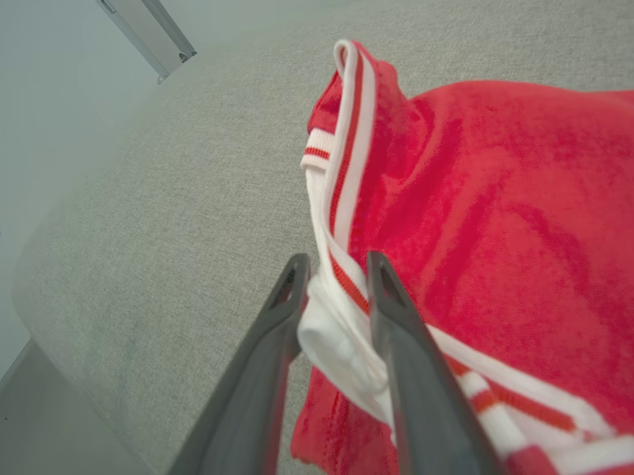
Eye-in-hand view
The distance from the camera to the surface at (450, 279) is 13.2 centimeters.
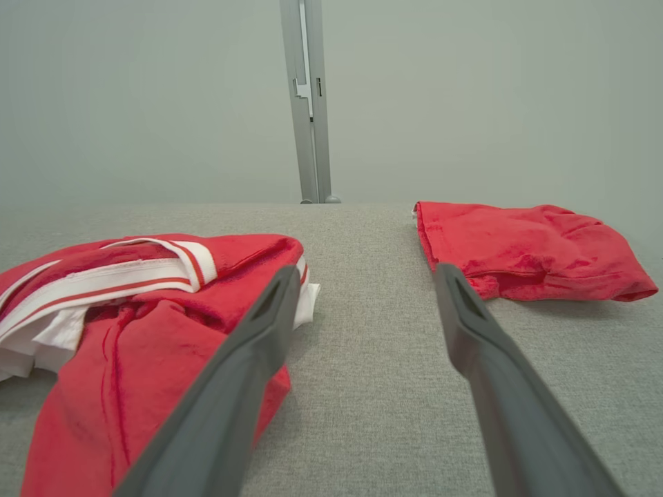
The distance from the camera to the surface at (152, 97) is 64.6 centimeters.
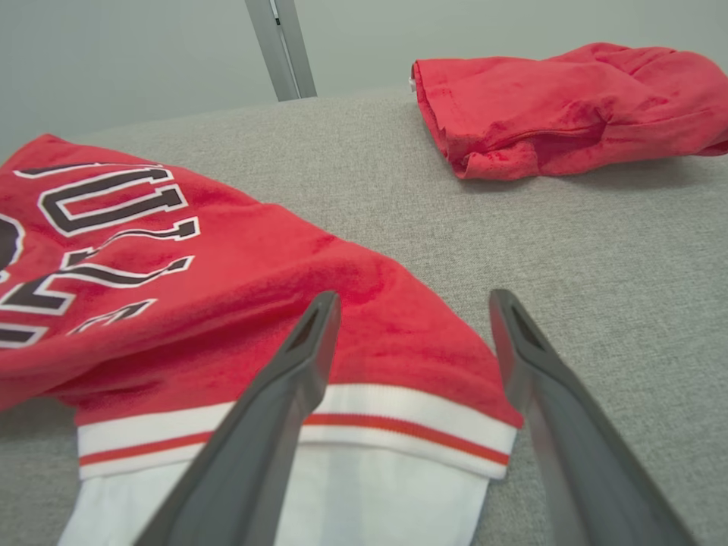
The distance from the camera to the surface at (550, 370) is 7.5 centimeters.
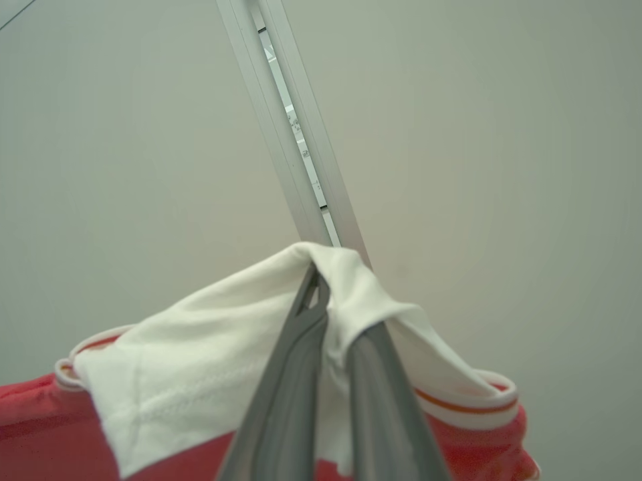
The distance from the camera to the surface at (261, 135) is 38.6 centimeters.
